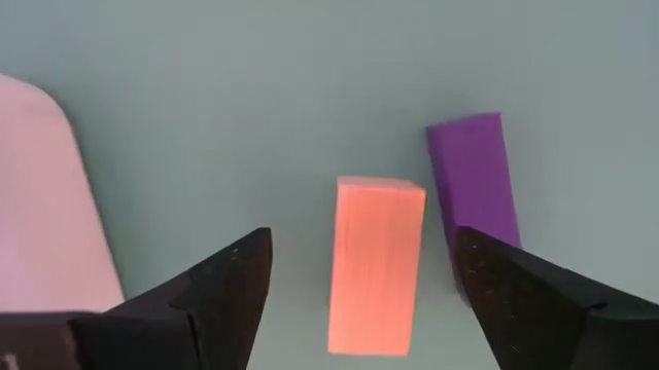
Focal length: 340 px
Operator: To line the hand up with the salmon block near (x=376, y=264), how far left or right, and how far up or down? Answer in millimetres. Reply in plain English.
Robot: Roughly 4 millimeters right and 4 millimeters down.
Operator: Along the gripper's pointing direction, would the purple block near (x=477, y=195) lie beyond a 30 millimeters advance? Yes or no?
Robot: no
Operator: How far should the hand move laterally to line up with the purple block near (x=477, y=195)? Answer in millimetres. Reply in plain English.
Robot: Close to 41 millimeters right.
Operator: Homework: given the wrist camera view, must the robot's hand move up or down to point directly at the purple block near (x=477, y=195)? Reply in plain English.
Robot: Up, in the camera frame.
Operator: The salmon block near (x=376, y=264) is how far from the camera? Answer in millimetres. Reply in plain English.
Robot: Close to 106 millimeters.
